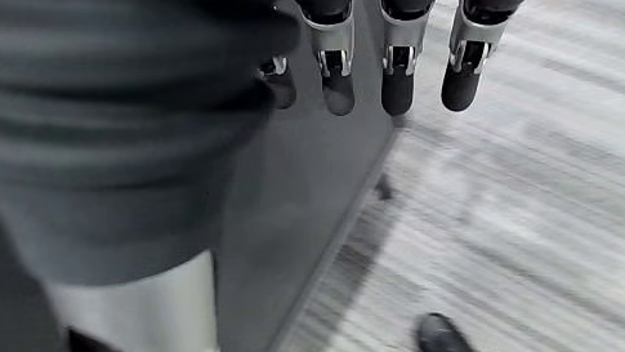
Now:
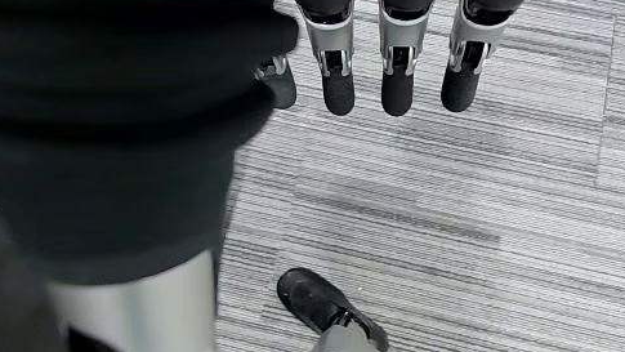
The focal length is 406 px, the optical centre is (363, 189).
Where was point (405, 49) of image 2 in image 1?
on the gripper
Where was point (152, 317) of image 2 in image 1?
on the gripper
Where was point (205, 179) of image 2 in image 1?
on the gripper
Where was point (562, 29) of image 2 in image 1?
out of view
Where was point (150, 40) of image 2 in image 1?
on the gripper
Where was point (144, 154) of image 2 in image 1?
on the gripper
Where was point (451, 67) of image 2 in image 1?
on the gripper
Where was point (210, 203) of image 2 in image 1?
on the gripper
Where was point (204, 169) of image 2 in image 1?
on the gripper
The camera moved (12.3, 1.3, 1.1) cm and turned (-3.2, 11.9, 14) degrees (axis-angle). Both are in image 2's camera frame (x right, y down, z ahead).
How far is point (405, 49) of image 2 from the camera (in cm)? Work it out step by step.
In image 1: it moves with the camera, so can't triangulate
Depth by eye ≈ 17.3 cm
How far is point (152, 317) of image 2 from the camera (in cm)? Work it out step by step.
In image 1: it moves with the camera, so can't triangulate
Depth by eye ≈ 7.2 cm
